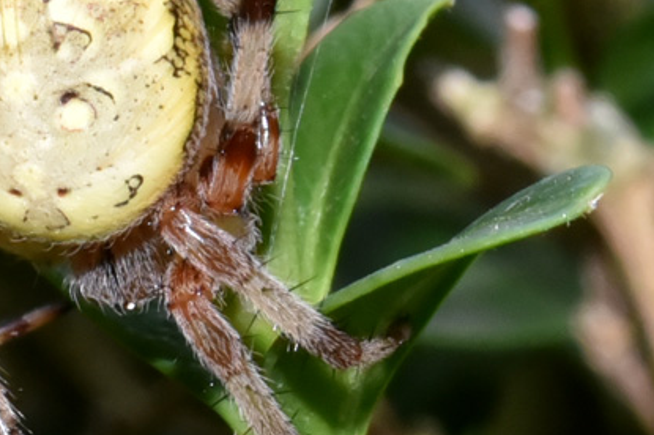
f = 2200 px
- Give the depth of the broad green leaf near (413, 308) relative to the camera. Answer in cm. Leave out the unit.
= 7
